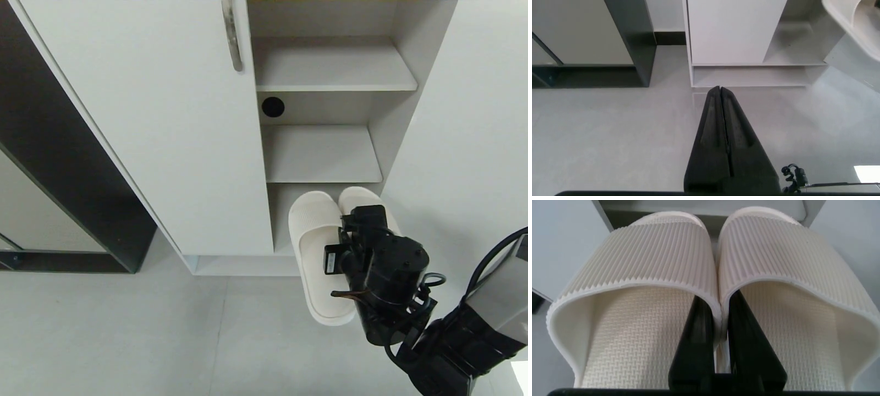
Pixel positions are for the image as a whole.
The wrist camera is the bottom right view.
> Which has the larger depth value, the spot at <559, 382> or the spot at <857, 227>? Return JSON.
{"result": "spot at <559, 382>"}
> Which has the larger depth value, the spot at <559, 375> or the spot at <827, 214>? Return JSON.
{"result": "spot at <559, 375>"}
